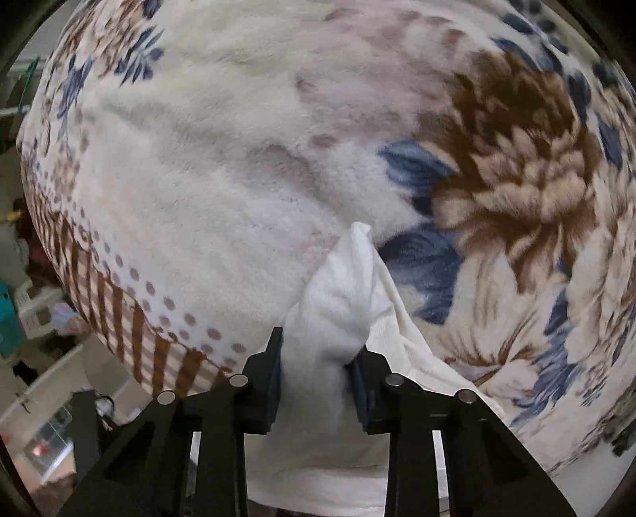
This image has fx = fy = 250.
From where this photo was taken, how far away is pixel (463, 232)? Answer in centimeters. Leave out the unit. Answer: 9.5
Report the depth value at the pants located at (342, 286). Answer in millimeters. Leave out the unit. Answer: 105
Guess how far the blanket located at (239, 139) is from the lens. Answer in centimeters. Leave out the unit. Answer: 10.0
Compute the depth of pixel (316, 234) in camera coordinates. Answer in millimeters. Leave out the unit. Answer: 112
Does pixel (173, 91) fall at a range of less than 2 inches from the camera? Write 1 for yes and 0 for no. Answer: 0
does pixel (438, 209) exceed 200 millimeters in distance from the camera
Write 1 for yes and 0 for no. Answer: 0
